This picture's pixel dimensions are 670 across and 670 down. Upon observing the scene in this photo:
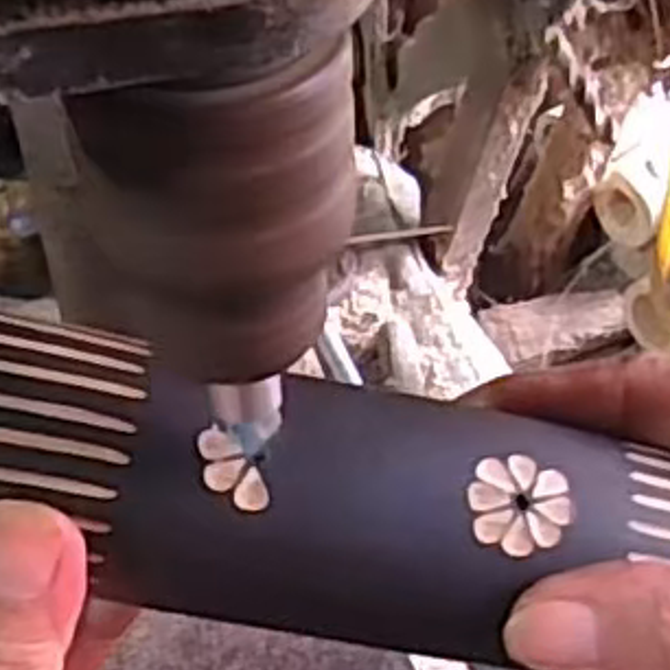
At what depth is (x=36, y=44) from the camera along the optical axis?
0.470ft

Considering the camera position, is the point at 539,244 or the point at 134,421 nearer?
the point at 134,421

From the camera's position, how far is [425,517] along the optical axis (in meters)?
0.241

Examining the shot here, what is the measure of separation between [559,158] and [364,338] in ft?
0.589

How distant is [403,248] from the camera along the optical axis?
0.696m

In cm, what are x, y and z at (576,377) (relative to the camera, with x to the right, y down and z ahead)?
(5.3, 0.9, 27.0)

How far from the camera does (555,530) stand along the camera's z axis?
243mm

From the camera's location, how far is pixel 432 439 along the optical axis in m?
0.253

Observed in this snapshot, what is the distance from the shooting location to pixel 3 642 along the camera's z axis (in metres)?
0.223

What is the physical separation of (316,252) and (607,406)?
11.0 cm

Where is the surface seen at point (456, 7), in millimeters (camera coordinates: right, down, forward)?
(68, -183, 691)

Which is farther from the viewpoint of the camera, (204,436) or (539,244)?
(539,244)

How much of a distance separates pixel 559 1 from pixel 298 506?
1.055ft

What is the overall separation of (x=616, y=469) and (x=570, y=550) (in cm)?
2.2

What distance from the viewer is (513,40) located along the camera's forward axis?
565 millimetres

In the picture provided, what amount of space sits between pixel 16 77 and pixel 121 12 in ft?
0.047

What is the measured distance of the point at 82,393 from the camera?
0.232 meters

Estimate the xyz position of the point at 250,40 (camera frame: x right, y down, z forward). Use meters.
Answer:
(-0.010, -0.035, 0.150)

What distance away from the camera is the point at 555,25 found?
19.83 inches

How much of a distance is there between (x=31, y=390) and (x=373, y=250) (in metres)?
0.482
